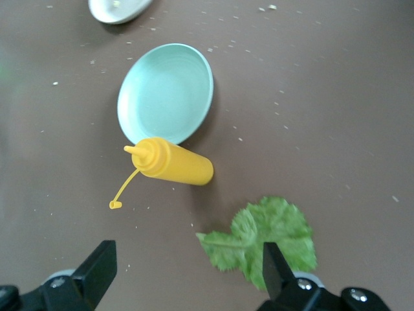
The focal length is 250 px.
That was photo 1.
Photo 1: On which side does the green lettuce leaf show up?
Right
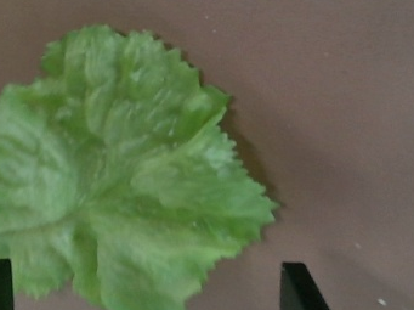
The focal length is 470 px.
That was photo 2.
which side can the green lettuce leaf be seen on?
Left
